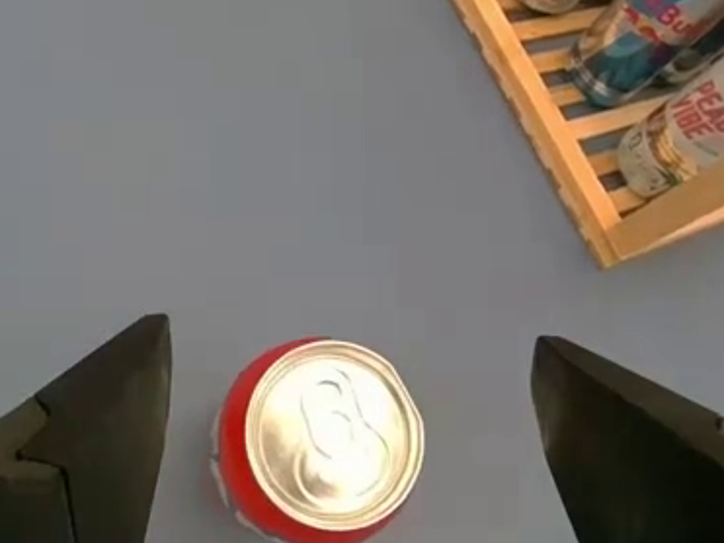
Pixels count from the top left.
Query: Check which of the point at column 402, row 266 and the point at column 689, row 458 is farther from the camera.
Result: the point at column 402, row 266
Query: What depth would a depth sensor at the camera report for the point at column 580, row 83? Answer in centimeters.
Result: 43 cm
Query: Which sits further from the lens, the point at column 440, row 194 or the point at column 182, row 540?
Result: the point at column 440, row 194
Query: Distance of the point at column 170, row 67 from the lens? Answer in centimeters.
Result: 35 cm
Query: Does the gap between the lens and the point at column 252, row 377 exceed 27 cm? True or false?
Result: false
